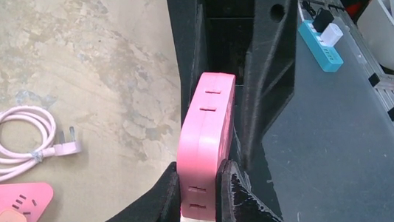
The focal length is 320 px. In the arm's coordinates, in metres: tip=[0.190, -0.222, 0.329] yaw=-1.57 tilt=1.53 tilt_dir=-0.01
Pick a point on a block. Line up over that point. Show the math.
Block: pixel (203, 141)
Where the gripper would land: (204, 166)
Error right in the picture ~ -0.008 m
Error up in the picture ~ -0.005 m (measured parallel to the ground, though from here the point appears above the landing spot)
Picture right, in the arm's axes = (cos(yaw), sin(yaw)) = (cos(-1.57), sin(-1.57)) = (0.001, -1.000)
Picture up, in the arm's axes = (-sin(yaw), cos(yaw)) = (1.000, 0.001)
Move = error right * picture right + error up * picture up = -0.008 * (0.001, -1.000) + (-0.005) * (1.000, 0.001) = (-0.005, 0.008) m
New position = tip + move = (0.190, -0.222) + (-0.005, 0.008) = (0.185, -0.214) m
Distance to move = sqrt((-0.005)**2 + 0.008**2) = 0.009 m
Lined up to begin with (within 0.02 m)? 0.009 < 0.02, so yes
